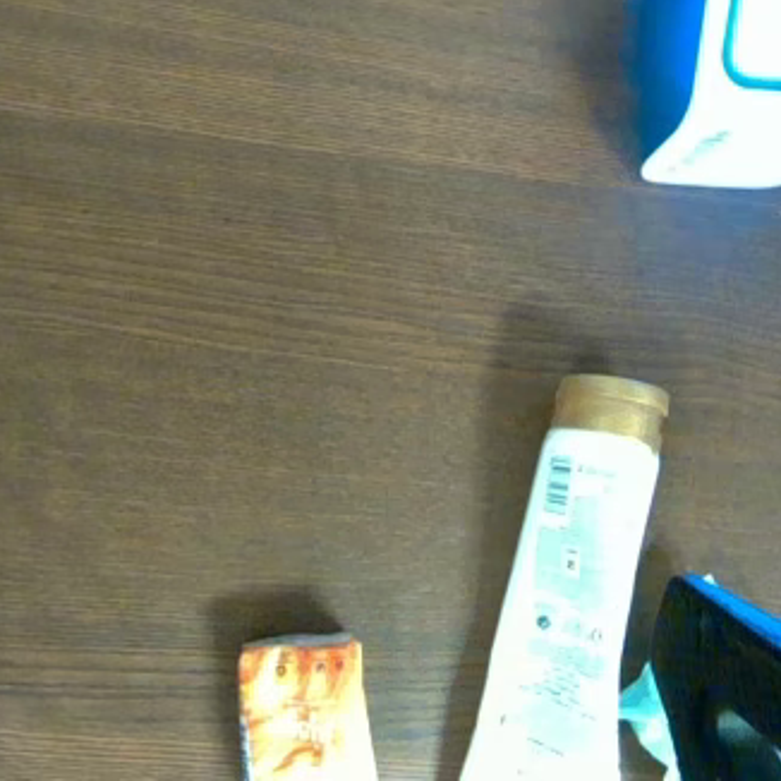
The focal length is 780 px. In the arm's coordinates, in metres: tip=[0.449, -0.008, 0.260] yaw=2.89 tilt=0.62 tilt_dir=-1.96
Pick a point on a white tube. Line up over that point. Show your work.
White tube: at (547, 724)
Going straight down, the gripper lands at: (215, 517)
Gap right in the image ≈ 0.147 m
Gap up in the image ≈ -0.088 m
Image right, in the arm's axes = (cos(yaw), sin(yaw)) = (cos(2.89), sin(2.89)) = (-0.969, 0.249)
Image up, in the arm's axes = (-sin(yaw), cos(yaw)) = (-0.249, -0.969)
Move = gap right * image right + gap up * image up = 0.147 * (-0.969, 0.249) + (-0.088) * (-0.249, -0.969) = (-0.121, 0.122) m
Target = tip + move = (0.449, -0.008) + (-0.121, 0.122) = (0.328, 0.114) m
Distance to move = sqrt((-0.121)^2 + 0.122^2) = 0.172 m
Lined up before the move (within 0.02 m)? 0.172 >= 0.02, so no
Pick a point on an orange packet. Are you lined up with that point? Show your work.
Orange packet: at (307, 743)
Going straight down, the gripper lands at: (215, 517)
Gap right in the image ≈ 0.040 m
Gap up in the image ≈ -0.093 m
Image right, in the arm's axes = (cos(yaw), sin(yaw)) = (cos(2.89), sin(2.89)) = (-0.969, 0.249)
Image up, in the arm's axes = (-sin(yaw), cos(yaw)) = (-0.249, -0.969)
Move = gap right * image right + gap up * image up = 0.040 * (-0.969, 0.249) + (-0.093) * (-0.249, -0.969) = (-0.016, 0.100) m
Target = tip + move = (0.449, -0.008) + (-0.016, 0.100) = (0.433, 0.092) m
Distance to move = sqrt((-0.016)^2 + 0.100^2) = 0.101 m
Lined up (within 0.02 m)? 0.101 >= 0.02, so no
